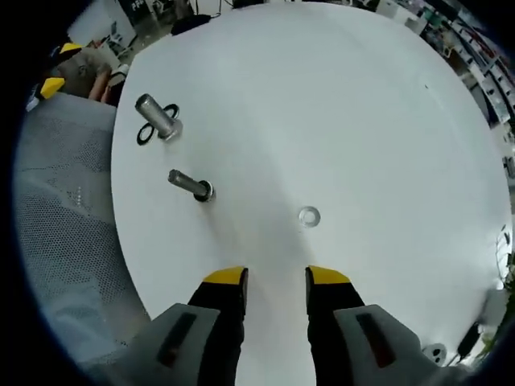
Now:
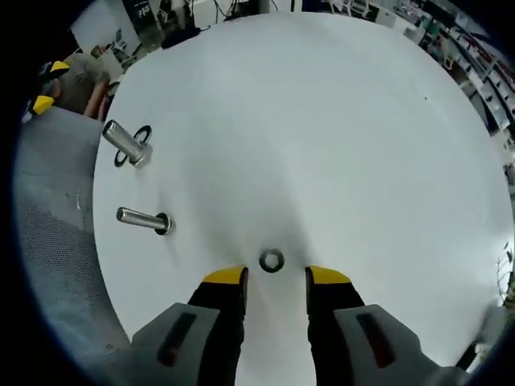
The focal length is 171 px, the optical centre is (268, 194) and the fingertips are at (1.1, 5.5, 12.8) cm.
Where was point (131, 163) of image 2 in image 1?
[161, 138]
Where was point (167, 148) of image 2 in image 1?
[196, 124]
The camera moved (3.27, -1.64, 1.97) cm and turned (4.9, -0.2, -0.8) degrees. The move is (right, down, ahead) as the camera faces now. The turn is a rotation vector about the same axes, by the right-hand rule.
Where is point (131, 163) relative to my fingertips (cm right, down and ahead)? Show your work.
Match in image 1: (161, 138)
Lens distortion: too large to triangulate
Estimated depth ~ 14.4 cm
Right of the camera ~ -15.4 cm
Down from the camera ~ -3.5 cm
Offset = (right, down, depth) - fingertips = (-15.4, -3.5, 14.4) - (1.1, 5.5, 12.8) = (-16.5, -9.0, 1.6) cm
Between the fingers? no
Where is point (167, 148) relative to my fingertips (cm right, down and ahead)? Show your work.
Match in image 1: (196, 124)
Lens distortion: too large to triangulate
Estimated depth ~ 15.9 cm
Right of the camera ~ -11.1 cm
Down from the camera ~ -5.0 cm
Offset = (right, down, depth) - fingertips = (-11.1, -5.0, 15.9) - (1.1, 5.5, 12.8) = (-12.2, -10.5, 3.1) cm
Between the fingers? no
